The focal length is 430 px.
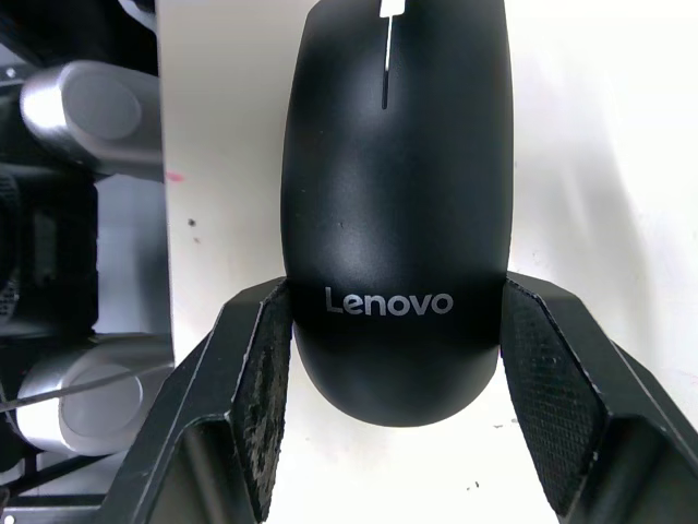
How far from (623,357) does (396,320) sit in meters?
0.038

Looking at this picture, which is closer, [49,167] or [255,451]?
[255,451]

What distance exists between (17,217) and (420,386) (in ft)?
1.166

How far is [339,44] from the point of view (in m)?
0.087

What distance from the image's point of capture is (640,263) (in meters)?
0.184

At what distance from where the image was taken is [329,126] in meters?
0.087

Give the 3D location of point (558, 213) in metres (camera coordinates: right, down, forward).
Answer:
(0.094, -0.020, 0.190)

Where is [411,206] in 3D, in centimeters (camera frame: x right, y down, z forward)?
(1.2, -1.0, 8.2)

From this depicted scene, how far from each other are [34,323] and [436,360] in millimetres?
358

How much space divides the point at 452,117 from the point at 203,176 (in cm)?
15.7

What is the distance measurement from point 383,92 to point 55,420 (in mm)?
351

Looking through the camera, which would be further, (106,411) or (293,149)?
(106,411)

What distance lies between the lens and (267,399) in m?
0.070

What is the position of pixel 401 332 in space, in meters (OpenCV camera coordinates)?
(0.010, 0.015, 0.083)

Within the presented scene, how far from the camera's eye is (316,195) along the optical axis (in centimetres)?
8.7

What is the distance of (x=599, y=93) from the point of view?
19.2cm

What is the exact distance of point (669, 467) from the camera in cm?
5.3

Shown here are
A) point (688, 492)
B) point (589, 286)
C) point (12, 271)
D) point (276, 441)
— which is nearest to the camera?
point (688, 492)

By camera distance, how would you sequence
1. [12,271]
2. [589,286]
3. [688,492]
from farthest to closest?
[12,271], [589,286], [688,492]

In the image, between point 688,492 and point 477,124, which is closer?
point 688,492

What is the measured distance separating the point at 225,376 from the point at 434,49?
71mm

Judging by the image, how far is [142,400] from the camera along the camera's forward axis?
35.4cm

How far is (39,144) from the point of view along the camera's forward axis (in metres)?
0.343
